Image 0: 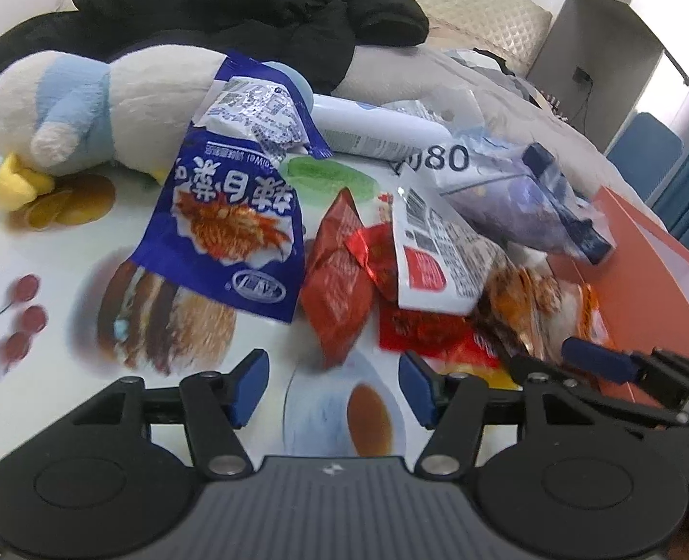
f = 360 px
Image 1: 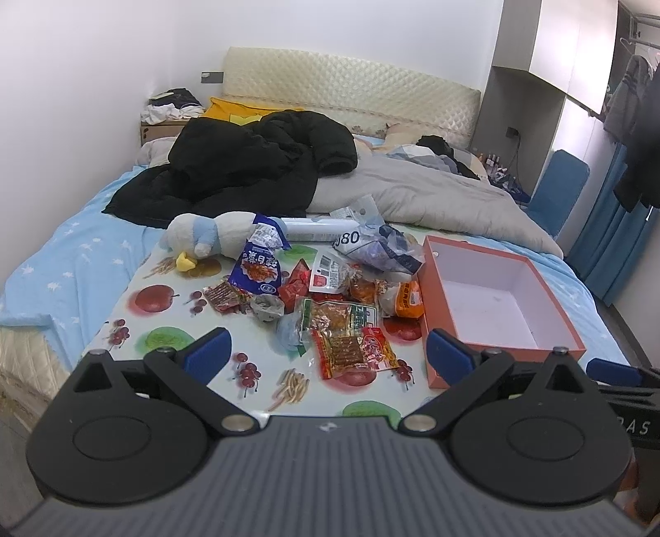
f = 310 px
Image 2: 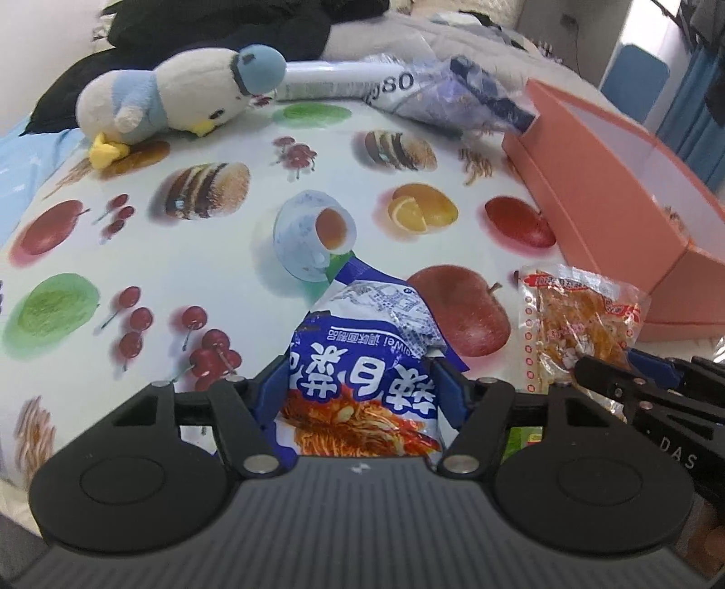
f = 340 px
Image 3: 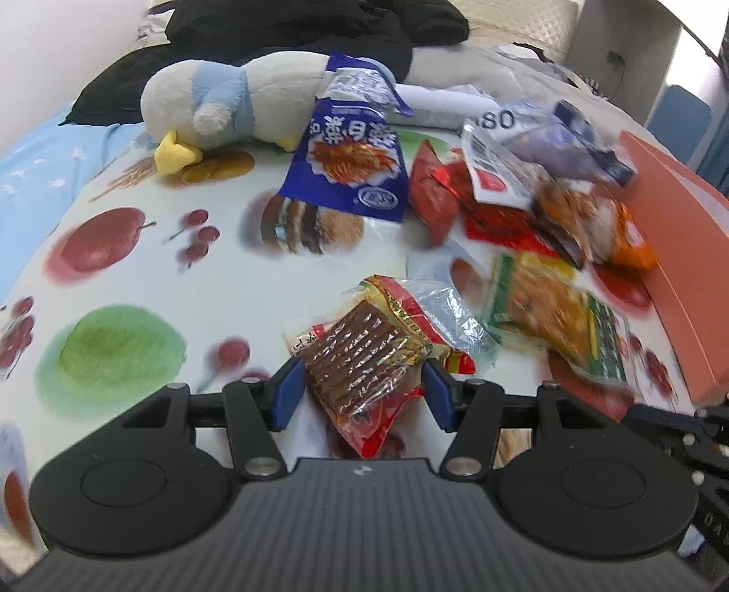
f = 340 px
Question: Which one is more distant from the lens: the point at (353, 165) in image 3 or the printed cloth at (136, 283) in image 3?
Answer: point at (353, 165) in image 3

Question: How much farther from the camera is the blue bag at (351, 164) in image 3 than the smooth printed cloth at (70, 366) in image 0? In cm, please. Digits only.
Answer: 12.9

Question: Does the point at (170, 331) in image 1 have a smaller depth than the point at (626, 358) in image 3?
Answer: Nope

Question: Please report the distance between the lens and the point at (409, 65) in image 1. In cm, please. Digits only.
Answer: 176.1

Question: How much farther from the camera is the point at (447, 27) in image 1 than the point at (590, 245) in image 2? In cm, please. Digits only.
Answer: 131.0

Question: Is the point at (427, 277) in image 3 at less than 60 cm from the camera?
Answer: Yep

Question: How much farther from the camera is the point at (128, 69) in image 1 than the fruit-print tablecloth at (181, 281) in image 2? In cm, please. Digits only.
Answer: 101.2

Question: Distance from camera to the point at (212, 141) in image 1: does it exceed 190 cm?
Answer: Nope

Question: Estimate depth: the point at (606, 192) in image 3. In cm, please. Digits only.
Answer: 36.4

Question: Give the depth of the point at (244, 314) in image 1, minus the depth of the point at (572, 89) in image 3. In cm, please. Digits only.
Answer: -23.6

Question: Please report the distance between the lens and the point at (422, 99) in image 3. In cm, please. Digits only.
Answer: 39.2

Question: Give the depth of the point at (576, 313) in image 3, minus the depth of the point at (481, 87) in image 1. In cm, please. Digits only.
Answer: -157.4

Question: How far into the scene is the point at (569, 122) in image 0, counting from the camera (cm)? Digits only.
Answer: 163.3

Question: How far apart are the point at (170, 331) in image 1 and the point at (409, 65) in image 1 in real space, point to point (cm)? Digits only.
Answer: 210.8

